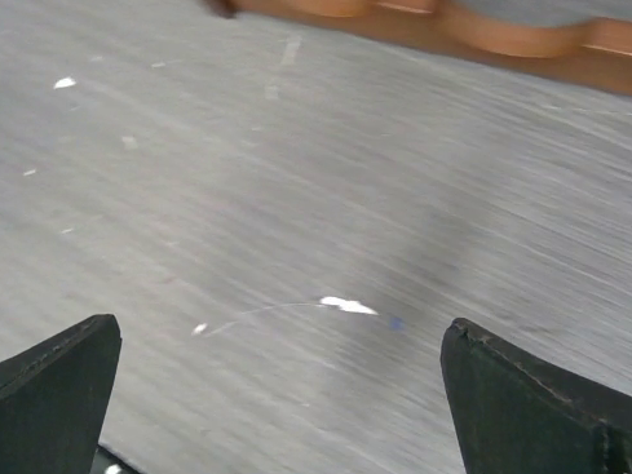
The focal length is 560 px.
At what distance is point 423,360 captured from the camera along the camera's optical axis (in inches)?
11.73

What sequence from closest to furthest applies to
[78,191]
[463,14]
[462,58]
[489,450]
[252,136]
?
1. [489,450]
2. [463,14]
3. [462,58]
4. [252,136]
5. [78,191]

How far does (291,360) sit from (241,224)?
8.4cm

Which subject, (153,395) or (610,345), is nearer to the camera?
(610,345)

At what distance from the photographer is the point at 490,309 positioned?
0.959 ft

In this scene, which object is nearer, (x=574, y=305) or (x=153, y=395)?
(x=574, y=305)

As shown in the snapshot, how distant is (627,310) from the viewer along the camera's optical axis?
27.8 cm

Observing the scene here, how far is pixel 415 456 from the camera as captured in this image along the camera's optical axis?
0.295m

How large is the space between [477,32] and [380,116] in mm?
64

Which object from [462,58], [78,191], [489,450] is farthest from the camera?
[78,191]

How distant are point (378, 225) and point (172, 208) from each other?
12.5 centimetres

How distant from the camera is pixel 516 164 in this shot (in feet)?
0.967

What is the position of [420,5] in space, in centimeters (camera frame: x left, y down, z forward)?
(-4.9, -10.8, 26.8)

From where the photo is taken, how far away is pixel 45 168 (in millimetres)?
360

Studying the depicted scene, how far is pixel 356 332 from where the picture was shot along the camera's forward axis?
307 millimetres

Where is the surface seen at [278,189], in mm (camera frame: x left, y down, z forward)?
(22, -27, 323)

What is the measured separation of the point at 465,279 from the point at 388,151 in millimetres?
80

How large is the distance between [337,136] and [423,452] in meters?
0.178

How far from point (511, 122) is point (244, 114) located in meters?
0.147

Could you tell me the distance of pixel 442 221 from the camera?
0.301 m

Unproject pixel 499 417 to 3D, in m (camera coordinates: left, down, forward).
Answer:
(-0.036, 0.036, 0.110)

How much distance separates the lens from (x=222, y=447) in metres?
0.320

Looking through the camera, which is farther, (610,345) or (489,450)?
(610,345)
